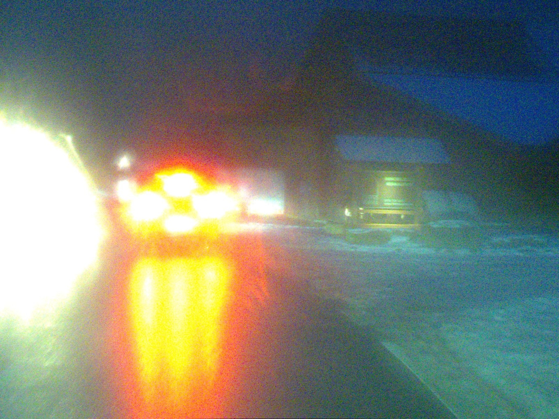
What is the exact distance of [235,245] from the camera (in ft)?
84.7

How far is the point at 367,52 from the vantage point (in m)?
47.1

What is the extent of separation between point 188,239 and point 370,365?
15868 millimetres

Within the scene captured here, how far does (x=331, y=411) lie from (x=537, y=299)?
8587 millimetres

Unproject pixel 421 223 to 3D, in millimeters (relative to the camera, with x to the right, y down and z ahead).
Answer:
(3830, 388, 32363)

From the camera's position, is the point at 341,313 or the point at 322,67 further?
the point at 322,67

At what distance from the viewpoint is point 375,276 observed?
1953 cm

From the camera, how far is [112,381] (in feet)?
30.8

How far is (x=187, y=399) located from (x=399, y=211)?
2408 cm

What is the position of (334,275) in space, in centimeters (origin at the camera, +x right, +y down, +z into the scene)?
(88, 106, 1928)

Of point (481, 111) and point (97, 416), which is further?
point (481, 111)

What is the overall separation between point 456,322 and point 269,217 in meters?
42.1

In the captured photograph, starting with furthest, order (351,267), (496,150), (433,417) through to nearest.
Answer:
(496,150), (351,267), (433,417)

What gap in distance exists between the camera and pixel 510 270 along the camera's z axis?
847 inches

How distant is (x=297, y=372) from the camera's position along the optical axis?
975 centimetres

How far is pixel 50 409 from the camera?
8061mm

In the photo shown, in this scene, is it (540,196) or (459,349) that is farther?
(540,196)

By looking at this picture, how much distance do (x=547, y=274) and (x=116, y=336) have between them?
1059cm

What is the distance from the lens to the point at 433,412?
8020 mm

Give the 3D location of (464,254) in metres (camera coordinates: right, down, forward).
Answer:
(3.98, 0.95, 25.68)

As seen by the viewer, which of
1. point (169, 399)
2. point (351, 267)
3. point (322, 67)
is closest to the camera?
point (169, 399)

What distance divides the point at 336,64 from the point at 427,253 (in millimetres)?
26188

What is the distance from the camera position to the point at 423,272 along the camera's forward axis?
64.5ft
